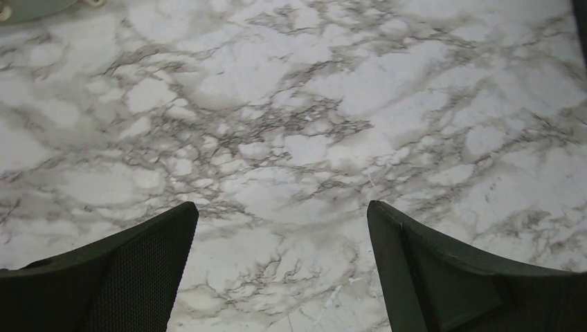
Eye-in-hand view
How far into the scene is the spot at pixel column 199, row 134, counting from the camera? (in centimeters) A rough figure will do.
about 38 cm
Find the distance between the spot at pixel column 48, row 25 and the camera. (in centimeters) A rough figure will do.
about 36 cm
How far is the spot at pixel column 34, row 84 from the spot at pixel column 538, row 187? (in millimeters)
about 695 mm
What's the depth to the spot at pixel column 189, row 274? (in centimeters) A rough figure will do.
about 37 cm
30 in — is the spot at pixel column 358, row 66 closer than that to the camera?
yes
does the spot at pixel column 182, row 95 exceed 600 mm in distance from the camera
no
